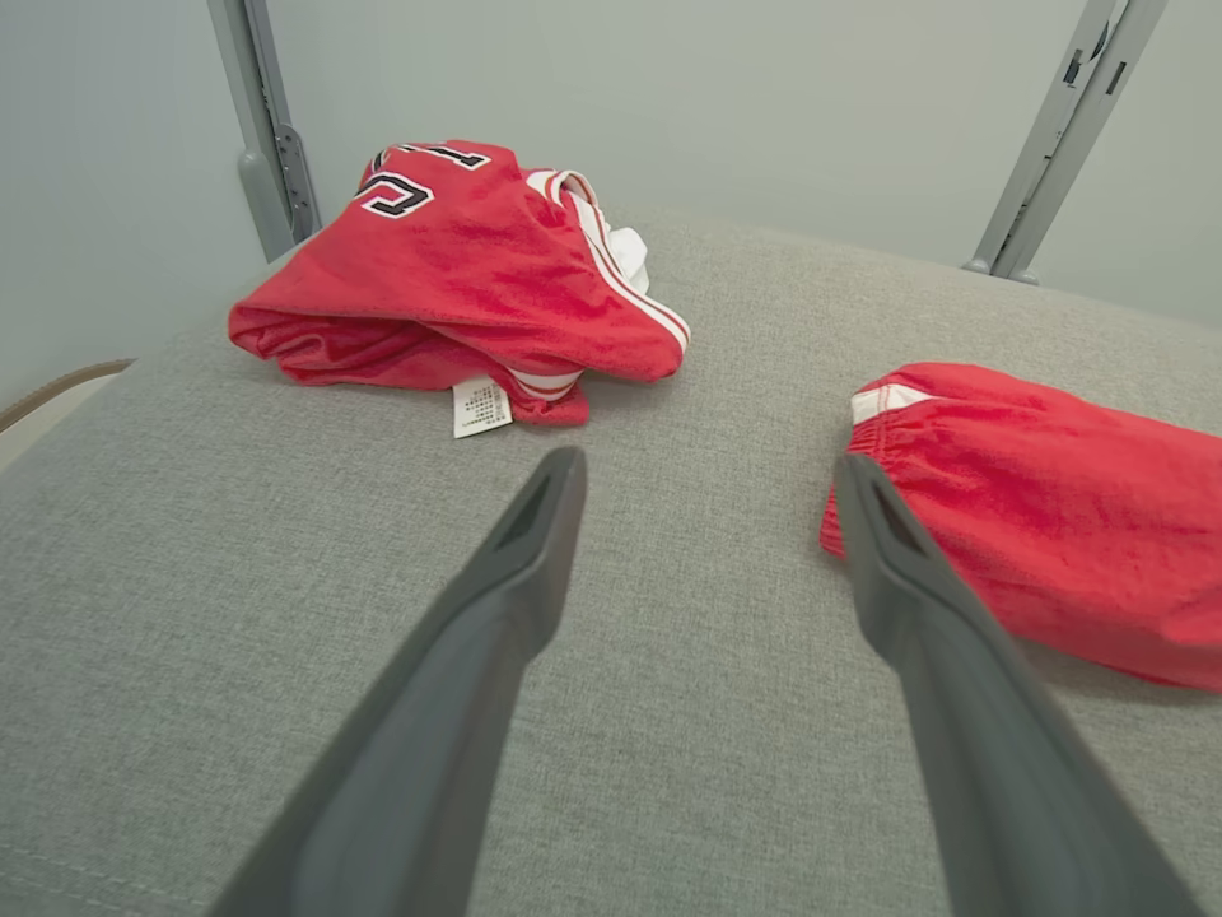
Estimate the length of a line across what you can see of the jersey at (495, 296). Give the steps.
Physical size ≈ 16.8 cm
Edges: (315, 235), (682, 361)
Size in the image = √((682 − 315)² + (361 − 235)²) = 388 px
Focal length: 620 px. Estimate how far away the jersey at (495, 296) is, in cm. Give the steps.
Distance = focal length × physical size / size in the image = 620 × 16.8 / 388 = 26.8 cm
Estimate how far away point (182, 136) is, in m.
0.638
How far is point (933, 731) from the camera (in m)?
0.070
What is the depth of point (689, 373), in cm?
32.2
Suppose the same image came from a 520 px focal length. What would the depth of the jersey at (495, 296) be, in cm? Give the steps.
Distance = focal length × physical size / size in the image = 520 × 16.8 / 388 = 22.5 cm
